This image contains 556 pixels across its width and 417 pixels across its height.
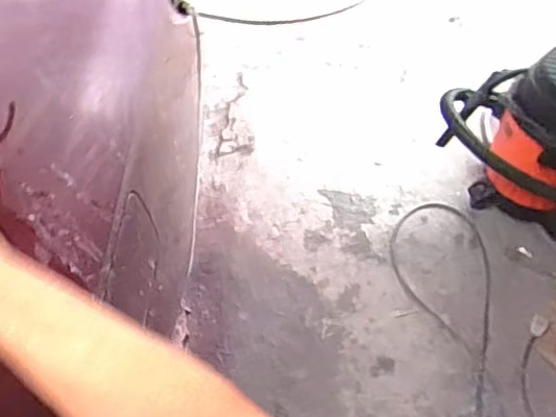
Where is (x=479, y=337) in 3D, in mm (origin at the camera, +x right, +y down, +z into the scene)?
(486, 314, 1525)

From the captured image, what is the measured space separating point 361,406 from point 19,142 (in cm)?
110.2

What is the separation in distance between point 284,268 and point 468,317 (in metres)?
0.486

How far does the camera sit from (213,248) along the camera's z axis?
173.0cm

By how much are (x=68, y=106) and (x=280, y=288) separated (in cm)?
105.0

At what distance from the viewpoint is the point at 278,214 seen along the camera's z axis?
180.9 centimetres

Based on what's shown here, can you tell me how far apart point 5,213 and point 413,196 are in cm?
142.8

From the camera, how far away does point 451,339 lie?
5.059 feet

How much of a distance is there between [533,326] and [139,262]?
41.19 inches

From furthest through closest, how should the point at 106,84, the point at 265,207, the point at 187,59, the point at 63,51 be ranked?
the point at 265,207
the point at 187,59
the point at 106,84
the point at 63,51

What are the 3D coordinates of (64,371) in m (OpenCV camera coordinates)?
(-0.136, 0.104, 0.371)

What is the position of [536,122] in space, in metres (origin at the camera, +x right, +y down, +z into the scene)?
(0.578, -0.194, 1.429)

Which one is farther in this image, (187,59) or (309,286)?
(309,286)

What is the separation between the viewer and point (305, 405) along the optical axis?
1.434 m

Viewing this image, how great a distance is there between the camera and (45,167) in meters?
0.606

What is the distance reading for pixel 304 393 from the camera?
144.9 cm

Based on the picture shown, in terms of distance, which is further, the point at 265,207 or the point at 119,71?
the point at 265,207

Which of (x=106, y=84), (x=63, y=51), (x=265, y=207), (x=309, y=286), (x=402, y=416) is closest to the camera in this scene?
(x=63, y=51)

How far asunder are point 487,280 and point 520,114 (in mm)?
426

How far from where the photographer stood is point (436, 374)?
57.26 inches

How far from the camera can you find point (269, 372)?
149.6 cm

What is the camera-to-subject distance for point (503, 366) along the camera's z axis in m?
1.443

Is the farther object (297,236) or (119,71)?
(297,236)
